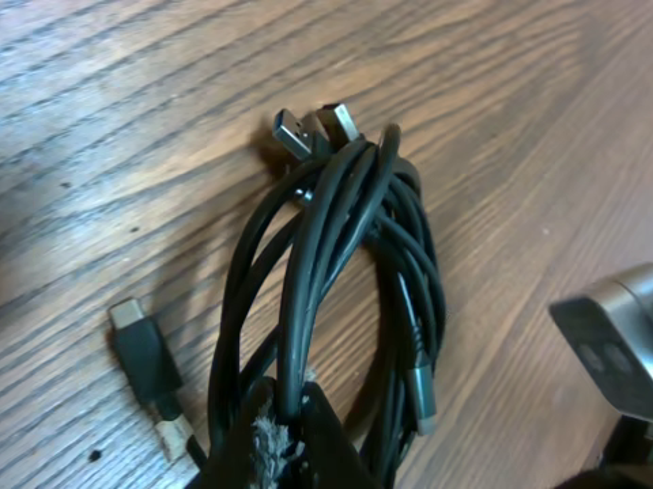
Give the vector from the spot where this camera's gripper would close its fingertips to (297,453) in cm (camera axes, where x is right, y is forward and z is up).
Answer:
(0.3, -1.7, -0.3)

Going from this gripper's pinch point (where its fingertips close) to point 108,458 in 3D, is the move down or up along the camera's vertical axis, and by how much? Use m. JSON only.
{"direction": "down", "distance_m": 0.027}

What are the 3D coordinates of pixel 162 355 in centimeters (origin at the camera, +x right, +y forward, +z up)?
(-4.7, 12.3, -3.2)

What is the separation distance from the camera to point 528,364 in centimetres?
27.9

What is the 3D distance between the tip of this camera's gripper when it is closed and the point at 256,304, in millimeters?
57

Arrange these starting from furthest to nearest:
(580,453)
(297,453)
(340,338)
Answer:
(580,453), (340,338), (297,453)

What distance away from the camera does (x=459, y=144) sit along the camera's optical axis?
0.700 ft

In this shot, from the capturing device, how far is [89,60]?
0.355ft

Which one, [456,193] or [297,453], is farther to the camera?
[456,193]

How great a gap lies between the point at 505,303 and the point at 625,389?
0.118 m

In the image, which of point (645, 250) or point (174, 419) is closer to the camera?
point (174, 419)

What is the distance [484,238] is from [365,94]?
10.7 cm

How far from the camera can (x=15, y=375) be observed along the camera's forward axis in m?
0.103

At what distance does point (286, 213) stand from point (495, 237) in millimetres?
137

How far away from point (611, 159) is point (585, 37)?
93mm

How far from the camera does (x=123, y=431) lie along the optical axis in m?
0.122

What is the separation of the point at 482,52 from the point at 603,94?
150 mm

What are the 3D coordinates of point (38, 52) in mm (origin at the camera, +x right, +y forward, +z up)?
(-69, 101, 46)

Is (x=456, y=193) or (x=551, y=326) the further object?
(x=551, y=326)

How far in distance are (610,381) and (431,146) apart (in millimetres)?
112

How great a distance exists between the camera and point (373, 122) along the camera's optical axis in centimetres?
17.5

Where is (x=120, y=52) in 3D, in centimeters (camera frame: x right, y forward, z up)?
(-5.5, 11.3, 5.1)

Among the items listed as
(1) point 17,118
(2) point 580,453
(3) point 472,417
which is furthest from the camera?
(2) point 580,453

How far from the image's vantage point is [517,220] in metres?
0.255

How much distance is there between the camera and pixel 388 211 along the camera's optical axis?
0.521 feet

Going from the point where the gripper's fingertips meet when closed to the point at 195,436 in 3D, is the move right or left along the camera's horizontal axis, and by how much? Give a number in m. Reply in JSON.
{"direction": "left", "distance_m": 0.034}

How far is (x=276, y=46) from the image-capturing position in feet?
0.473
